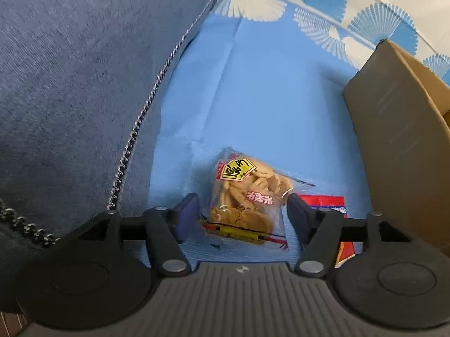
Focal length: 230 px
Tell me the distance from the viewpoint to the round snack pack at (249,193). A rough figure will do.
Roughly 14 centimetres.

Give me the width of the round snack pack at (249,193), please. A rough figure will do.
Around 4 centimetres, I'd say.

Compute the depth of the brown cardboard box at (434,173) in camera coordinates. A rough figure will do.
Looks like 17 centimetres.

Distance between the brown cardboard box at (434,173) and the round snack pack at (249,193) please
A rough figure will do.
roughly 19 centimetres

